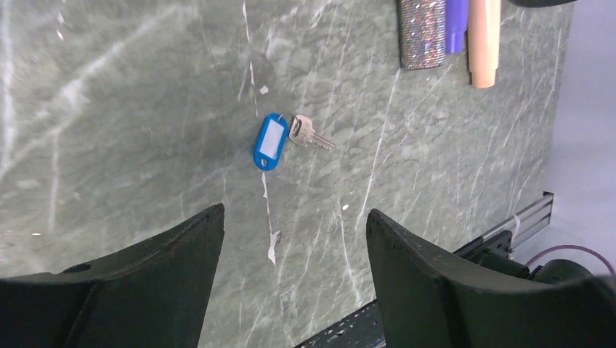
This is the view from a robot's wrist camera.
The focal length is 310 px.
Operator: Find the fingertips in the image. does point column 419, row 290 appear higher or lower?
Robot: Lower.
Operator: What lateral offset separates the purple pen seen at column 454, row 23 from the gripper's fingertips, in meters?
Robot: Right by 0.152 meters.
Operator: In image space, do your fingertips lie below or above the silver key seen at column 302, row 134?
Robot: Below.
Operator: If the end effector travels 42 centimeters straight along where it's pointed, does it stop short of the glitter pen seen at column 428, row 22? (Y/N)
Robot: N.
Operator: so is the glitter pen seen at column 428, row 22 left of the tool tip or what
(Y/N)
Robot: N.
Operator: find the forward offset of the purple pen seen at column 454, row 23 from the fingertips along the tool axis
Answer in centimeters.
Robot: 23.8 centimeters.
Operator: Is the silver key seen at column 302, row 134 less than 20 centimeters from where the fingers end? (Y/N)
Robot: Y.
